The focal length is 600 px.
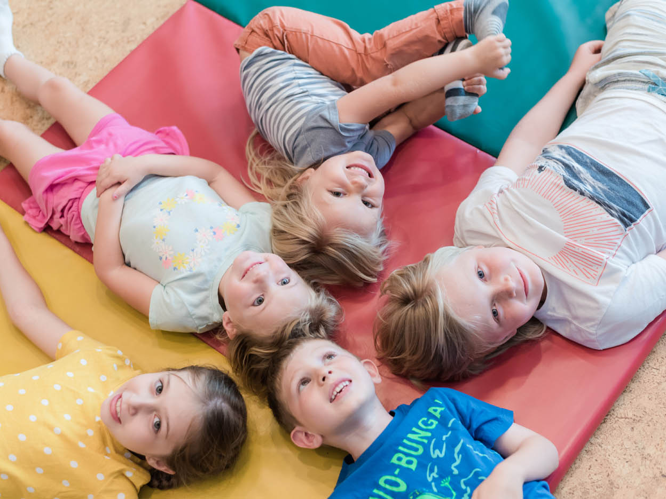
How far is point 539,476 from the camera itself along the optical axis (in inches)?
47.3

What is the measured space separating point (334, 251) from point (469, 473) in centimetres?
59

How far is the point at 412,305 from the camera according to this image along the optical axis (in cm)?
134

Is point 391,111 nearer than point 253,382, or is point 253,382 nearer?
point 253,382

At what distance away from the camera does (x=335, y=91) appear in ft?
5.60

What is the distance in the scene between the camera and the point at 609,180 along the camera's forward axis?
1384 mm

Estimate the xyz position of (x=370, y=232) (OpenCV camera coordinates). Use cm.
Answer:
(9, -4, 151)

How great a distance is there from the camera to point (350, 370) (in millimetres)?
1232

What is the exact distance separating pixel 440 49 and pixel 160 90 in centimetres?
86

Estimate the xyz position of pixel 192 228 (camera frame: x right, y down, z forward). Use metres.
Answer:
(-0.36, -0.05, 1.53)

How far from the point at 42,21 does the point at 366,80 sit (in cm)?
124

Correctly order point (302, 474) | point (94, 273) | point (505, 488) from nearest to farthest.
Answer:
point (505, 488)
point (302, 474)
point (94, 273)

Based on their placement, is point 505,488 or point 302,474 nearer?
point 505,488

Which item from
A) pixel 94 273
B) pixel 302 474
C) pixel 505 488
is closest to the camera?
pixel 505 488

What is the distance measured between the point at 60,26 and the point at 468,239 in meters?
1.65

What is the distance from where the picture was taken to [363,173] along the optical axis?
1502mm

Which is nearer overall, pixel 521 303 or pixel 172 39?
pixel 521 303

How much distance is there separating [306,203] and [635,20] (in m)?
0.99

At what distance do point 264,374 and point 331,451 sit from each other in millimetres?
235

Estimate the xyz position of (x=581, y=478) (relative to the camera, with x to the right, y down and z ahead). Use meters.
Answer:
(0.58, 0.53, 1.39)

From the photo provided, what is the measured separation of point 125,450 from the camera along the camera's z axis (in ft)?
4.47

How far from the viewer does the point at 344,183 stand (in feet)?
4.84

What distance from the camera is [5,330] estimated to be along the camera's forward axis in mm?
1569
